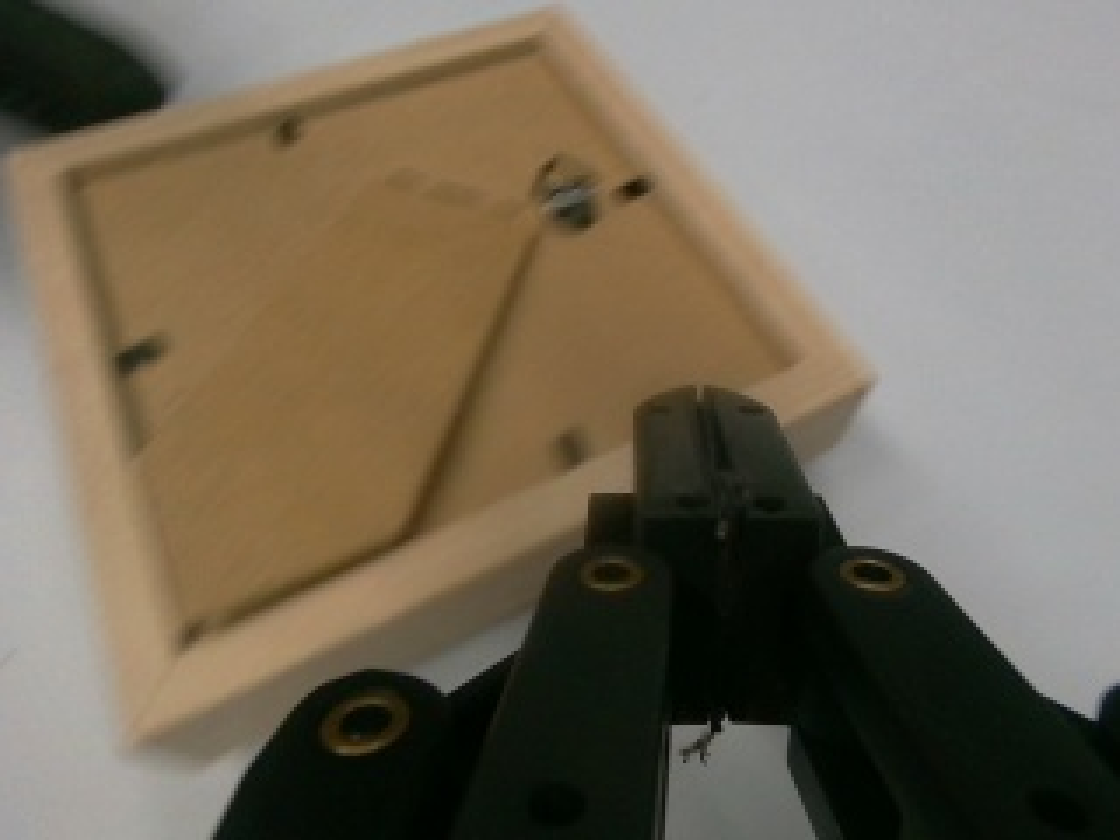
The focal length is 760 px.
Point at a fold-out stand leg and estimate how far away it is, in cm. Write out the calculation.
Pixel: (355, 351)
Opposite edges: (142, 474), (510, 311)
Size in the image = sqrt((510 - 142)^2 + (474 - 311)^2) = 402 px
True size ≈ 6.2 cm
Depth = focal length * true size / size in the image = 760 * 6.2 / 402 = 11.7 cm
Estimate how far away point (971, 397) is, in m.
0.164
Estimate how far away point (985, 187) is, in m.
0.198
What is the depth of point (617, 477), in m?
0.100
